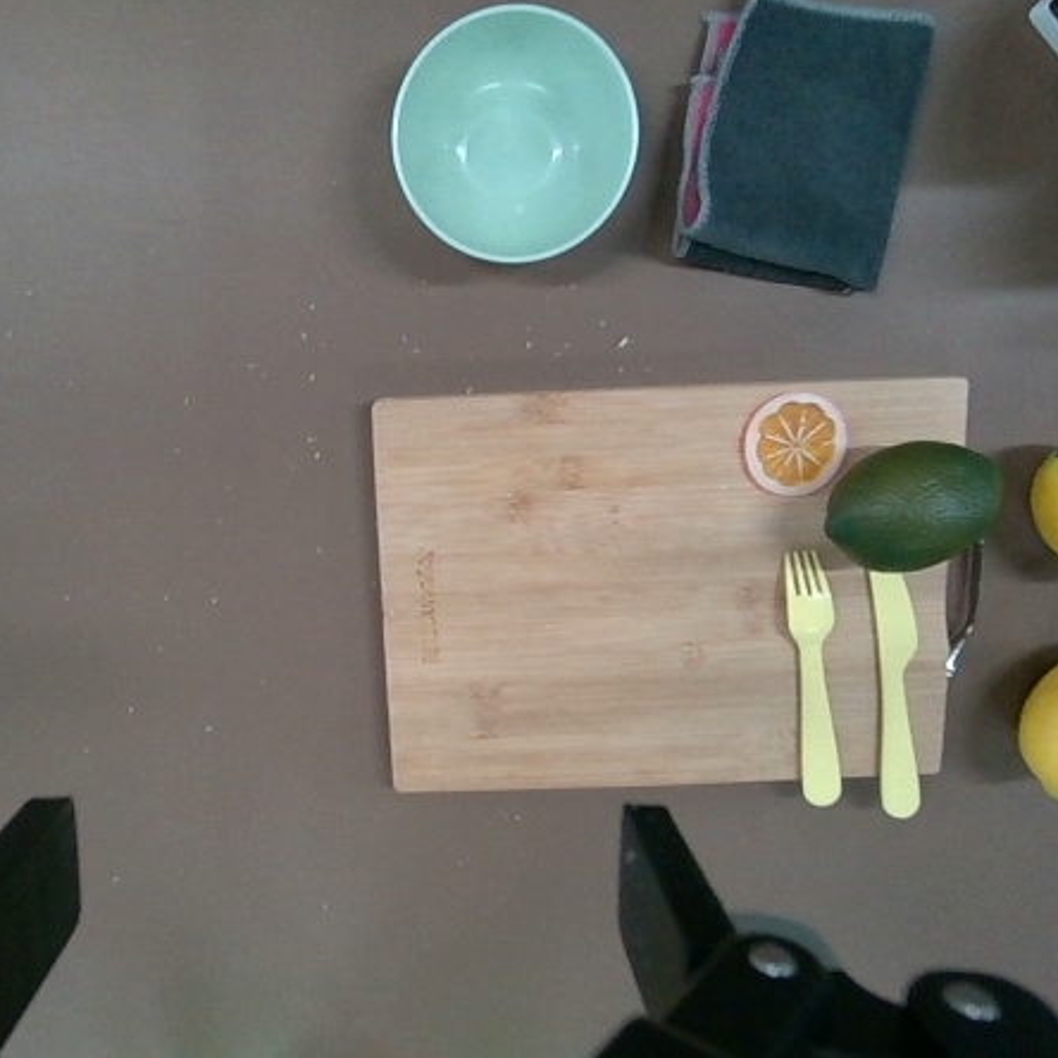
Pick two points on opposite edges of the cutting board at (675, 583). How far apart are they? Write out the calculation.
Actual size: about 23.5 cm
Edges: (669, 389), (683, 782)
Size in pixels = sqrt((683 - 669)^2 + (782 - 389)^2) = 393 px
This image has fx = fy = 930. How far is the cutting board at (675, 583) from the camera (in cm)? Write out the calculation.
Distance = focal length * actual size / size in pixels = 930 * 23.5 / 393 = 55.6 cm
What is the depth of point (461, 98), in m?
0.470
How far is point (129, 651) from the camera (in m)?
0.558
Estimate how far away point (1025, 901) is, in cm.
57.2
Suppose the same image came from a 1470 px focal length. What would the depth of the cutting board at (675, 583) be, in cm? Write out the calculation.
Distance = focal length * actual size / size in pixels = 1470 * 23.5 / 393 = 87.9 cm
